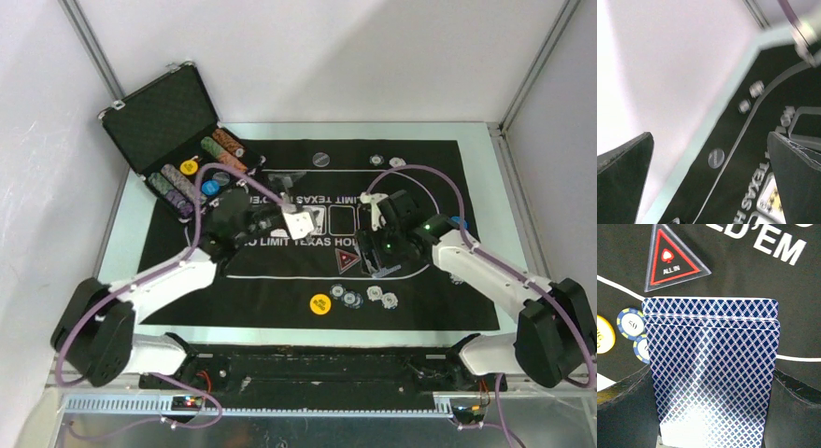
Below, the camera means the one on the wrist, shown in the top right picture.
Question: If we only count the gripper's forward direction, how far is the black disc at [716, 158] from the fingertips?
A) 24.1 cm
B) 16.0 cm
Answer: B) 16.0 cm

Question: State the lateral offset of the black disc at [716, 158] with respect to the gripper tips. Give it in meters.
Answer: Right: 0.016 m.

